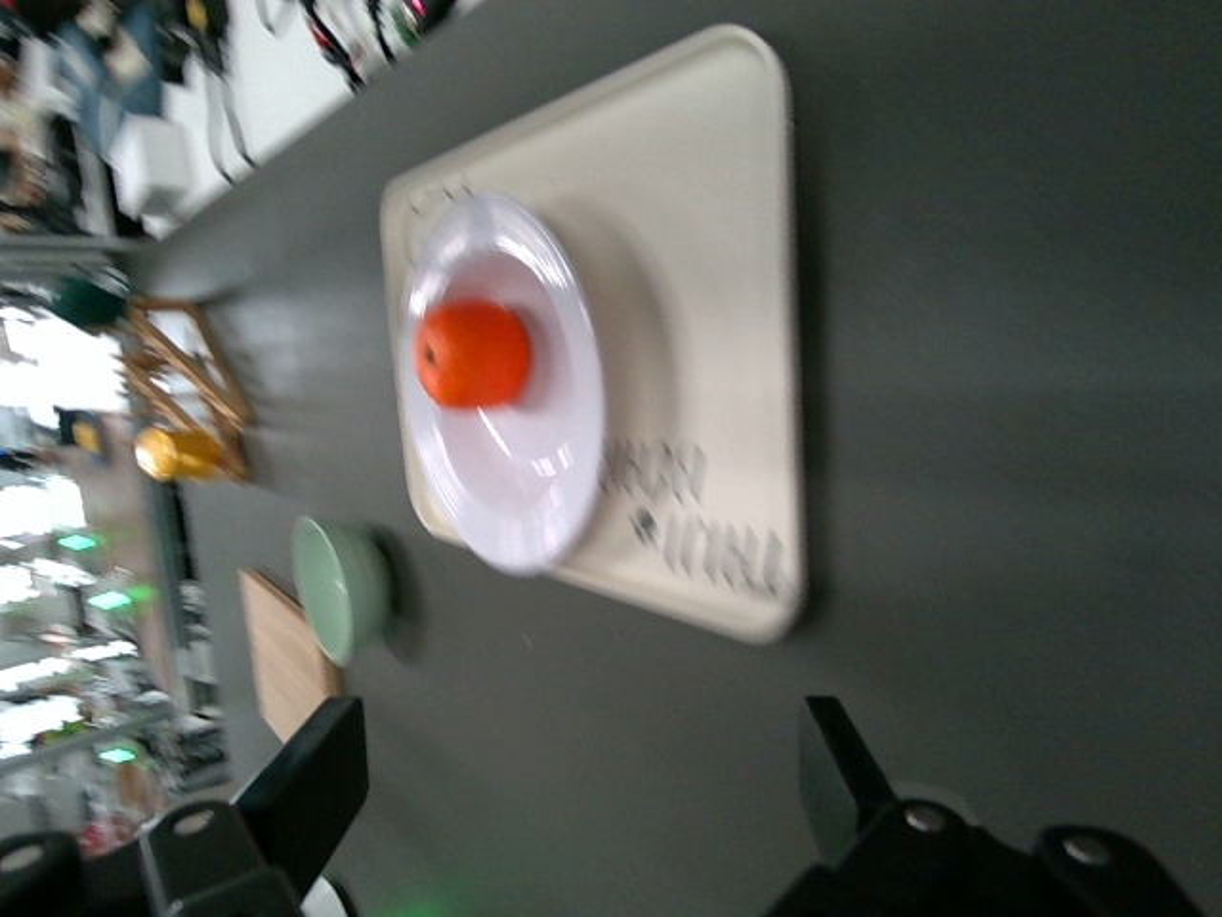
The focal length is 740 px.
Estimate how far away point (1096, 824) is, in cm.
25.3
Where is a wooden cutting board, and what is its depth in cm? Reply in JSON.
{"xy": [294, 677], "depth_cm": 95.5}
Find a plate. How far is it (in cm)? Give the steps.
Pixel: (510, 472)
Opposite edges: (458, 204), (548, 565)
Span in pixels = √((548 − 458)² + (565 − 204)²) = 372 px
True span ≈ 23.0 cm
Depth = focal length × true span / span in pixels = 740 × 23.0 / 372 = 45.8 cm
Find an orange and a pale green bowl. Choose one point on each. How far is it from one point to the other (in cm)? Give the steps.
Orange: pixel (472, 344), depth ≈ 42.9 cm
Pale green bowl: pixel (340, 572), depth ≈ 64.5 cm
Gap across the image ≈ 22.8 cm
Depth gap = 64.5 − 42.9 = 21.6 cm
Distance = √(gap across the image² + depth gap²) = √(22.8² + 21.6²) = 31.4 cm
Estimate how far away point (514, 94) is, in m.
0.443
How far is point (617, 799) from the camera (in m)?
0.466
